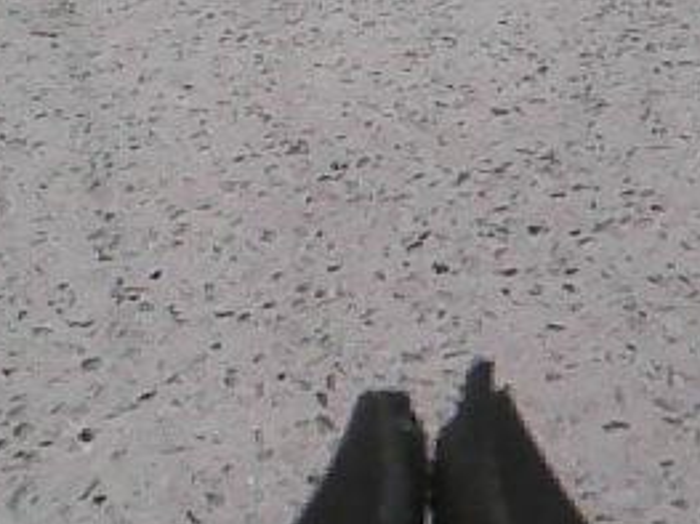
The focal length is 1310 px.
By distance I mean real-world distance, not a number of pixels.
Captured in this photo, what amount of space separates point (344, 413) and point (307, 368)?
1.1 cm

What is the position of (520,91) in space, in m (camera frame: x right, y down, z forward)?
(0.031, -0.031, 0.239)

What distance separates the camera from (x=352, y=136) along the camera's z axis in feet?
0.764

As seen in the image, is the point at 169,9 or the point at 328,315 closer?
the point at 328,315

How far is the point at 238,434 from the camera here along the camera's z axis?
7.19 inches

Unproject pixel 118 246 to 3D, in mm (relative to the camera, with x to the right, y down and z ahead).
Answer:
(-37, -3, 216)

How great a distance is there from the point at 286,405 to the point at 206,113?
0.076 metres

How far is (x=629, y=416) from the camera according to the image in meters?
0.178

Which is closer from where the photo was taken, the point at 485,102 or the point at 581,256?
the point at 581,256

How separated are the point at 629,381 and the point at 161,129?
102 mm

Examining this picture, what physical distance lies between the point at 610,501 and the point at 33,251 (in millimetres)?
103

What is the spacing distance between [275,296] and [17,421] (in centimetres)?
4.1

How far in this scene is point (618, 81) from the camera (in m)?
0.238

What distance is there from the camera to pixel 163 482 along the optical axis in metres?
0.178

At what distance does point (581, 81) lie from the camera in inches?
9.43

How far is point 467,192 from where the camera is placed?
0.218 meters

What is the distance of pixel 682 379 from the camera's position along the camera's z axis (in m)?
0.182

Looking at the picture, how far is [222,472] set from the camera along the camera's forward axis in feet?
0.585

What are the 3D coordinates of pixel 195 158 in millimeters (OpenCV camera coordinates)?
(-27, -18, 233)

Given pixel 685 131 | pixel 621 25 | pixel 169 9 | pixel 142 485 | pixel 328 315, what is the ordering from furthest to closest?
pixel 169 9, pixel 621 25, pixel 685 131, pixel 328 315, pixel 142 485

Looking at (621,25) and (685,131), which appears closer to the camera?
(685,131)

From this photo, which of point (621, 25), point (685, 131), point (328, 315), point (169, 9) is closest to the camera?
point (328, 315)

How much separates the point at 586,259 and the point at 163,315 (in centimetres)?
6.5
